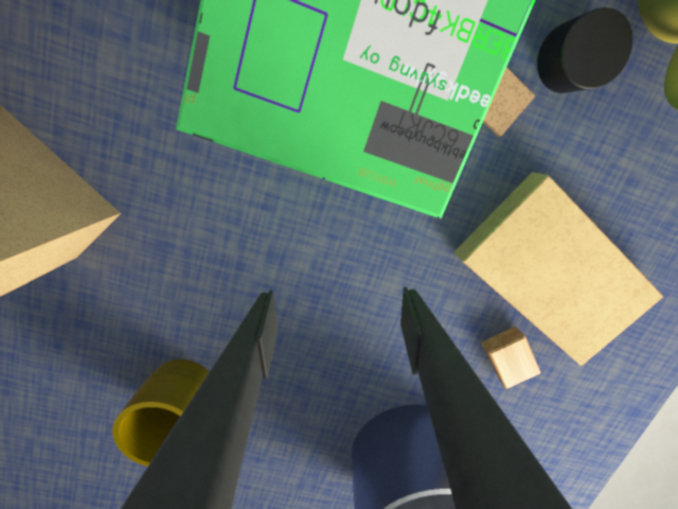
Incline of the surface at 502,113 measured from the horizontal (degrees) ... 0
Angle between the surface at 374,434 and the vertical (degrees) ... 2
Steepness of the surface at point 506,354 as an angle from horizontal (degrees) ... 0
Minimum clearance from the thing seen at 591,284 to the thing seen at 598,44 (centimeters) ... 4.4
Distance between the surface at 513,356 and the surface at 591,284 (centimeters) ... 6.6
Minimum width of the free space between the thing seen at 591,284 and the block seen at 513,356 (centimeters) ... 0.9
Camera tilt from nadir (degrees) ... 19
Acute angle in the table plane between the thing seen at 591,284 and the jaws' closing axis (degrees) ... 41
